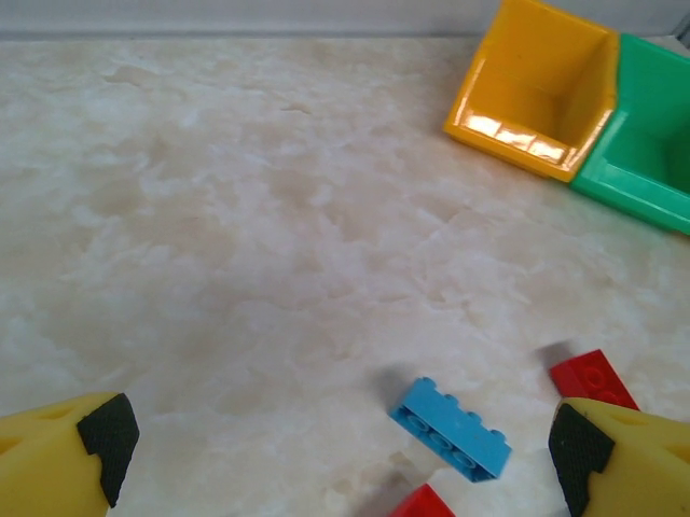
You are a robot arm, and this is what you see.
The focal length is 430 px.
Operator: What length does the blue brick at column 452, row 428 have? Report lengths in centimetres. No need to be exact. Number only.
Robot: 6
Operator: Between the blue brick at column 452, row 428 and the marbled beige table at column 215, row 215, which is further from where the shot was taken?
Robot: marbled beige table
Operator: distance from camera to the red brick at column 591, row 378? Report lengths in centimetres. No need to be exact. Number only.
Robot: 28
